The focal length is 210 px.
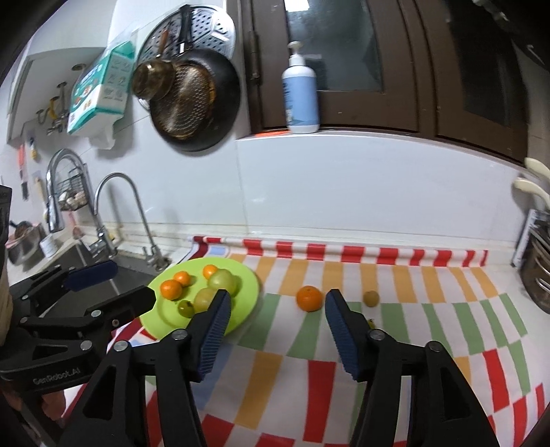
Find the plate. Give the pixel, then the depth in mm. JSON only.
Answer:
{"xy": [248, 303], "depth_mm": 318}

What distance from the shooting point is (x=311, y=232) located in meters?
0.431

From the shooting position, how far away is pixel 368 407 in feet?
0.137

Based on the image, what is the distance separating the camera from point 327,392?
0.631 feet

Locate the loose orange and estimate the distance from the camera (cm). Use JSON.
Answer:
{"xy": [310, 298], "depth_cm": 30.4}

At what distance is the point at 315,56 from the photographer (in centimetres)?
31.8

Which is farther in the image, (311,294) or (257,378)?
(311,294)

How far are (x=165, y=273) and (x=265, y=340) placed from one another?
253 millimetres

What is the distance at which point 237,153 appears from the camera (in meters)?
0.388

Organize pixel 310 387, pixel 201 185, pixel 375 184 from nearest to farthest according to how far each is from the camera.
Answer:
1. pixel 310 387
2. pixel 375 184
3. pixel 201 185

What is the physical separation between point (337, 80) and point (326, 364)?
1.627 ft

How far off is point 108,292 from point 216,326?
0.515 metres

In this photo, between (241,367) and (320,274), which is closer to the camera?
(241,367)

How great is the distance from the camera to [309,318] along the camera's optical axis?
0.991ft

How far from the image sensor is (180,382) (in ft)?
0.164

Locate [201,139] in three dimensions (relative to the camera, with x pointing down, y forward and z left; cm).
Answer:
(-18.8, 36.1, 14.8)

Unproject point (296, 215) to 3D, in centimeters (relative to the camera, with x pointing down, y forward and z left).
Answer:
(-4.2, 42.3, -3.7)

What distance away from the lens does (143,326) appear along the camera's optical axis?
287mm

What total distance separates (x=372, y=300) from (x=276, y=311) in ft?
0.499
